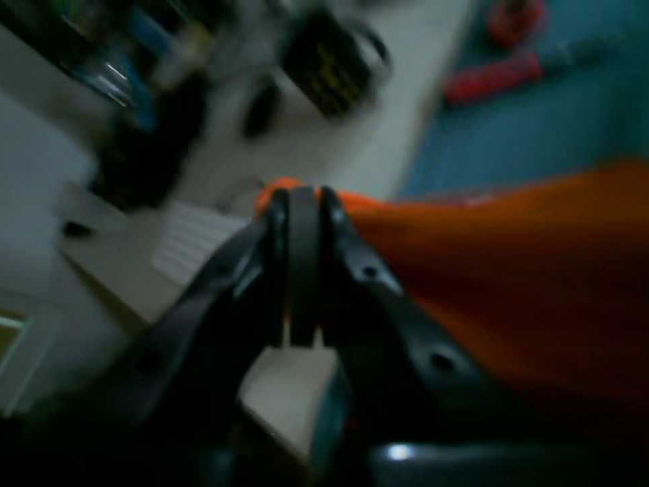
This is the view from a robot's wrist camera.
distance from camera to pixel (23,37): 0.64 meters
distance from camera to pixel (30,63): 0.98 meters
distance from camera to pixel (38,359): 1.22 meters
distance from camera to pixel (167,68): 0.88 meters
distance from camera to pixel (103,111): 1.10 meters
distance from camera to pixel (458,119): 0.37 meters
